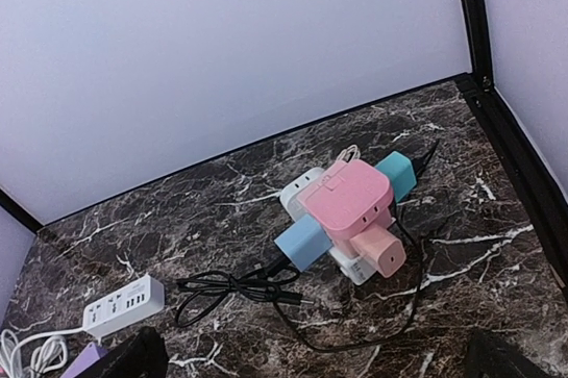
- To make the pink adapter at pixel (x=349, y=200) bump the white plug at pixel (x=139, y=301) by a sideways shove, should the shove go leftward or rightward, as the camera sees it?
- Leftward.
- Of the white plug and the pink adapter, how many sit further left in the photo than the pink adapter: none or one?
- One.
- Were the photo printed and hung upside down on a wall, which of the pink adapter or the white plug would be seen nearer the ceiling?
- The white plug.
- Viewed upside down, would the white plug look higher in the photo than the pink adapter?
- Yes.
